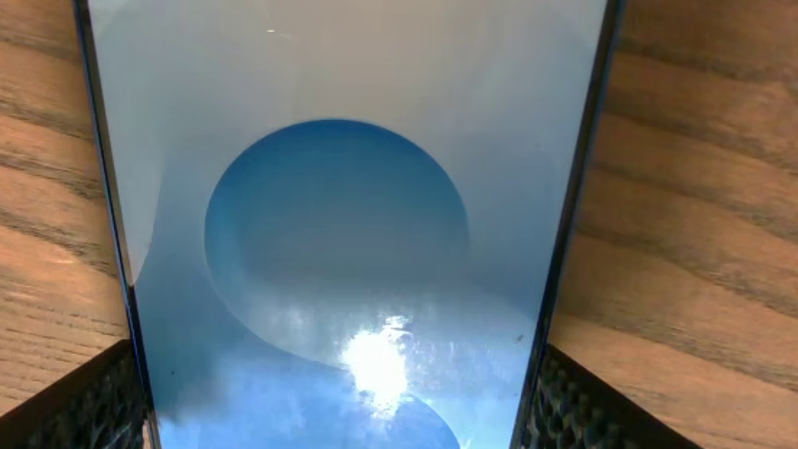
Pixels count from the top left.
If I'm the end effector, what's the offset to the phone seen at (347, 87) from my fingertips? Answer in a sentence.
It needs 2 mm right, 57 mm up and 2 mm back.
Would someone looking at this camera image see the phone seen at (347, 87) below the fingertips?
No.
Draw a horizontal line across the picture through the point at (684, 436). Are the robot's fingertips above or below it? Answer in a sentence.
The robot's fingertips appear above the point at (684, 436) in the picture.
